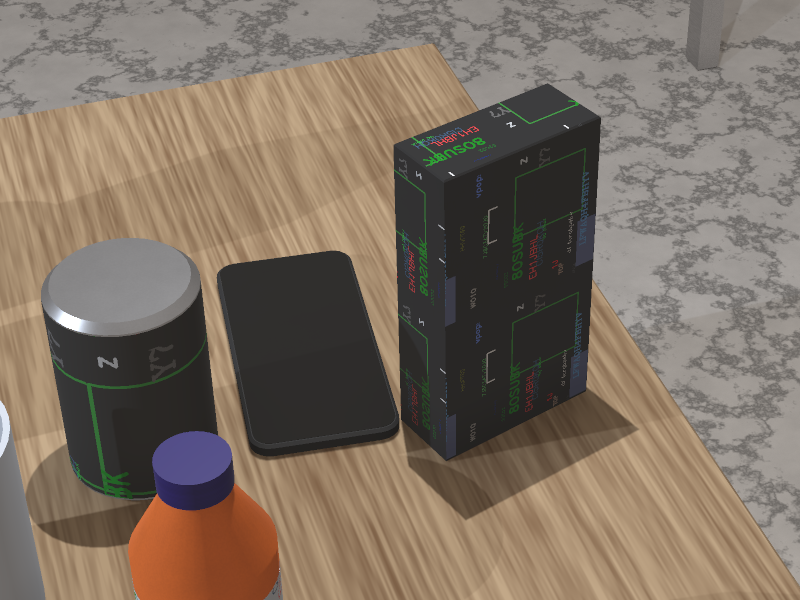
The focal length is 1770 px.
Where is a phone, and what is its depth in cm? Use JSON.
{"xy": [305, 354], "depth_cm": 93.8}
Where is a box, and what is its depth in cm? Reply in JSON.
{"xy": [495, 266], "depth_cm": 82.8}
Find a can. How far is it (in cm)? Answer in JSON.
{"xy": [127, 359], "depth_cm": 80.6}
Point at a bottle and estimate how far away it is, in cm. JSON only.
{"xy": [202, 529], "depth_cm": 66.9}
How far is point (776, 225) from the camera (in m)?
2.241
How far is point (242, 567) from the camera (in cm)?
67.6
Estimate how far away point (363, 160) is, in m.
1.102
